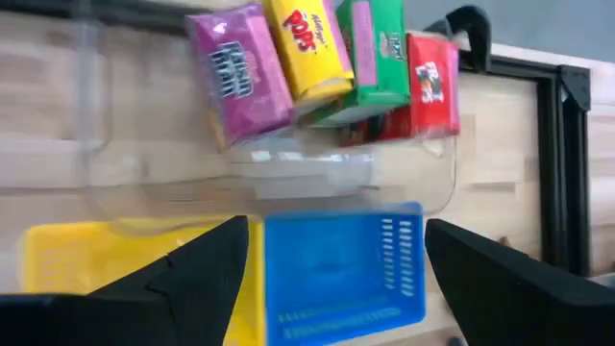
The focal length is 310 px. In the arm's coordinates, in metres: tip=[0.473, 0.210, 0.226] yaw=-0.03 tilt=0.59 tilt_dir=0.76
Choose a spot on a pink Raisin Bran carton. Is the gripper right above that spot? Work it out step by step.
Pink Raisin Bran carton: at (244, 82)
Spot straight below the gripper: (230, 208)
Offset right in the picture ≈ -0.017 m, after correcting for the viewing angle (in raw pixels, the point is right of the landing spot)
Offset up in the picture ≈ 0.075 m
Picture right, in the arm's axes = (cos(yaw), sin(yaw)) = (cos(-0.03), sin(-0.03)) = (1.000, -0.030)
Picture up, in the arm's axes = (-sin(yaw), cos(yaw)) = (0.030, 1.000)
Move = offset right · picture right + offset up · picture up = -0.017 · (1.000, -0.030) + 0.075 · (0.030, 1.000) = (-0.015, 0.076) m
New position = tip + move = (0.473, 0.210) + (-0.015, 0.076) = (0.458, 0.286) m
Length of the move = √((-0.015)² + 0.076²) = 0.077 m
Lined up (within 0.02 m)? 0.077 ≥ 0.02, so no
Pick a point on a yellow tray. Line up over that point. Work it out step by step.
Yellow tray: at (80, 256)
Spot straight below the gripper: (230, 208)
Offset right in the picture ≈ -0.115 m
Offset up in the picture ≈ -0.035 m
Picture right, in the arm's axes = (cos(yaw), sin(yaw)) = (cos(-0.03), sin(-0.03)) = (1.000, -0.030)
Picture up, in the arm's axes = (-sin(yaw), cos(yaw)) = (0.030, 1.000)
Move = offset right · picture right + offset up · picture up = -0.115 · (1.000, -0.030) + (-0.035) · (0.030, 1.000) = (-0.116, -0.032) m
New position = tip + move = (0.473, 0.210) + (-0.116, -0.032) = (0.357, 0.178) m
Length of the move = √((-0.116)² + (-0.032)²) = 0.120 m
Already lined up (within 0.02 m)? 0.120 ≥ 0.02, so no
